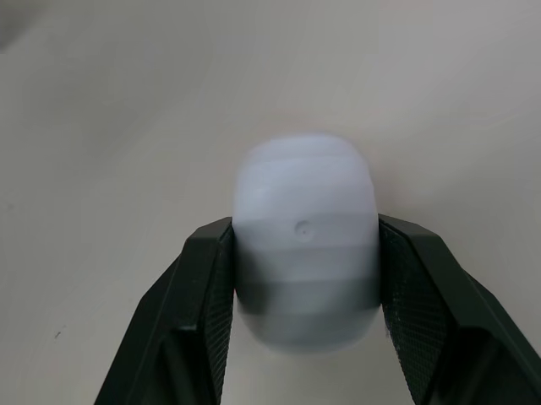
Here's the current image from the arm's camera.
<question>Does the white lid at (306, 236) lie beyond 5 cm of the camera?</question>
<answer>Yes.</answer>
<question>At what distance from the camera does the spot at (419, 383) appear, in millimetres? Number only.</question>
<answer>67</answer>
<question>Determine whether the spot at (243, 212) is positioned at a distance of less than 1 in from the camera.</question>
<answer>No.</answer>
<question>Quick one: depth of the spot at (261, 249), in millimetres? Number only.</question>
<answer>82</answer>
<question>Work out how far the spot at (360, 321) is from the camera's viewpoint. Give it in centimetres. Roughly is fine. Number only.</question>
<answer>8</answer>
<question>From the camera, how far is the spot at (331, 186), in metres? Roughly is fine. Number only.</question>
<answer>0.08</answer>
